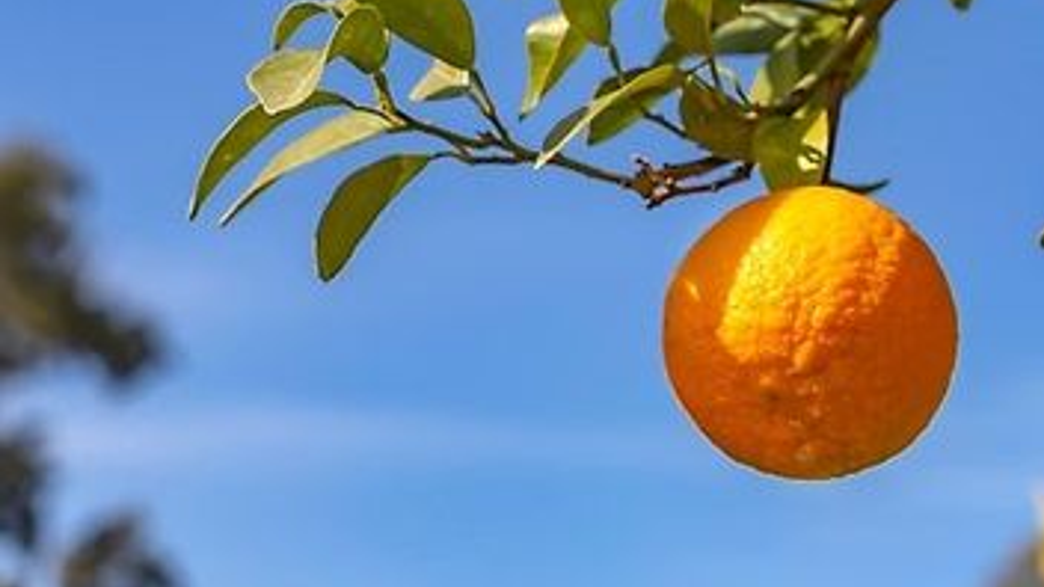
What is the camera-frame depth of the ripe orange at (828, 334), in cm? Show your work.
Edges: (660, 334), (959, 334)
Actual size across the view ≈ 8.9 cm
Size in pixels = 959 − 660 = 299 px
Focal length ≈ 2000 px
Distance = focal length × actual size ÷ size in pixels = 2000 × 8.9 ÷ 299 = 59.5 cm
